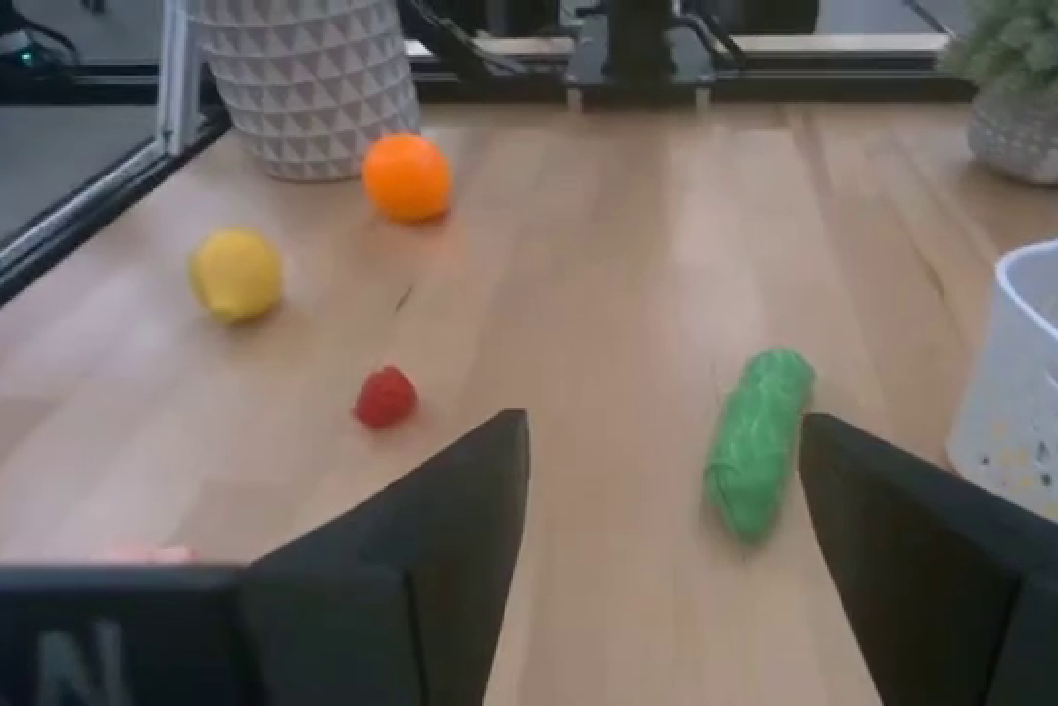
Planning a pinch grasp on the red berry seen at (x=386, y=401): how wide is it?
Close to 3 cm.
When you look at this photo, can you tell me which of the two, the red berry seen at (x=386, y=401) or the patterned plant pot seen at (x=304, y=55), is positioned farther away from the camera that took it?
The patterned plant pot is more distant.
